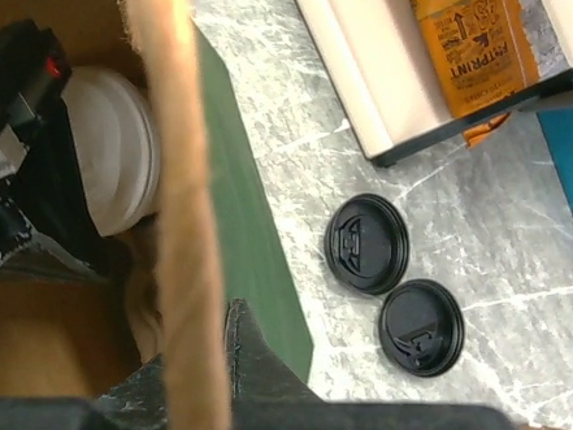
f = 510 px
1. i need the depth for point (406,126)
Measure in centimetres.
49.9 centimetres
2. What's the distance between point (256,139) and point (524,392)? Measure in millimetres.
388 millimetres
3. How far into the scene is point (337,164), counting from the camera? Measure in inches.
19.3 inches
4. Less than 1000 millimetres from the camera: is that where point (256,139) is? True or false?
true
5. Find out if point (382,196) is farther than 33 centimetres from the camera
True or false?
true
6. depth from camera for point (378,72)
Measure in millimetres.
496 millimetres
